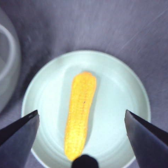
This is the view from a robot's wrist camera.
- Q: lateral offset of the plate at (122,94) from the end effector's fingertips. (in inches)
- Close to 2.8 in to the right.
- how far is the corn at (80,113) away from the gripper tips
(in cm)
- It measures 10.5 cm.
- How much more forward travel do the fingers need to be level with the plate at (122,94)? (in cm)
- 13.5 cm along the approach axis.
